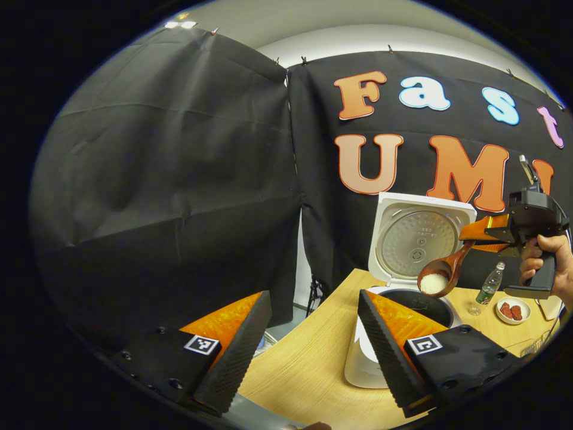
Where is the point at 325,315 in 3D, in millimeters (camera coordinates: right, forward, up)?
(110, 502, -351)

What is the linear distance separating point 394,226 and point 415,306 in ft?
0.854

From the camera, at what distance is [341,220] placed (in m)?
0.974

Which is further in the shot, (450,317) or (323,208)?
(323,208)

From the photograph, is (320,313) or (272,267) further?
(272,267)

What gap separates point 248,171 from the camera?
29.91 inches

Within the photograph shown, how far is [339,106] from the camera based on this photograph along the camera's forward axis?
31.56 inches

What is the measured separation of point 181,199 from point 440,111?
1036 mm

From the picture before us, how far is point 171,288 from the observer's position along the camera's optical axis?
20.48 inches

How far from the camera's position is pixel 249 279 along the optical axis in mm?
807

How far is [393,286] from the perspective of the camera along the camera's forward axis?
0.398 m

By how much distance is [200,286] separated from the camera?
0.607m

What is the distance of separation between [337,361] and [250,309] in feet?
1.300

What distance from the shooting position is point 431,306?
1.020 feet

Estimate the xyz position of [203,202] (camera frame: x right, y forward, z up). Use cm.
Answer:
(-28.4, 60.4, 4.9)

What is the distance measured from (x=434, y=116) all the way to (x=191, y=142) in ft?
3.028

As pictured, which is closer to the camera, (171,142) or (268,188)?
(171,142)
